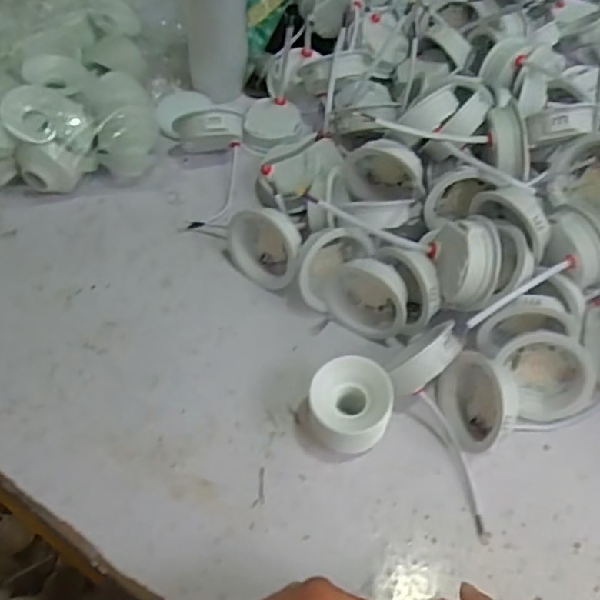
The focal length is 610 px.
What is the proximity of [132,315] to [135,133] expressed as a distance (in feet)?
0.600

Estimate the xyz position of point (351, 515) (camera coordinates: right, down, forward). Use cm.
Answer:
(3.7, 15.4, 43.5)

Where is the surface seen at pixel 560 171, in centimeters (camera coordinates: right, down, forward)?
(21.9, -10.8, 51.2)

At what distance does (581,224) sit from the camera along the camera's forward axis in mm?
455

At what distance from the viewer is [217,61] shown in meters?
0.626

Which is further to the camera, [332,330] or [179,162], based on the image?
[179,162]

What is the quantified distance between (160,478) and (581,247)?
0.358m

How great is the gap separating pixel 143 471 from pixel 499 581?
261 mm

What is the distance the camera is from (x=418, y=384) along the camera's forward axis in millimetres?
446

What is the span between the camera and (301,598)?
32.8 cm

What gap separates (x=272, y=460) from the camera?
1.498 ft

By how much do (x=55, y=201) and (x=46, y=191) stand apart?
0.66 inches

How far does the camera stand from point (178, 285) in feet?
1.774

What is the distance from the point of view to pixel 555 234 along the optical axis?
1.555ft

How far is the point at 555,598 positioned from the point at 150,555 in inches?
10.82

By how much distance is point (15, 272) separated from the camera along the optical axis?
1.783 feet

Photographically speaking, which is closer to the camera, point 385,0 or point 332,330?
point 332,330

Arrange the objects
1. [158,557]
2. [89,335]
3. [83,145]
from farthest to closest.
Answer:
[83,145], [89,335], [158,557]

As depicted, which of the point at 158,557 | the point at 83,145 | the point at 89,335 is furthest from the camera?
the point at 83,145

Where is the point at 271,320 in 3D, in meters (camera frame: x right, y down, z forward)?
(-0.024, 0.017, 0.521)

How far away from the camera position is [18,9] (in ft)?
1.877

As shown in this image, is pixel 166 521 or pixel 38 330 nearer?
pixel 166 521

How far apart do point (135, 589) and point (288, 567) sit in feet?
0.340
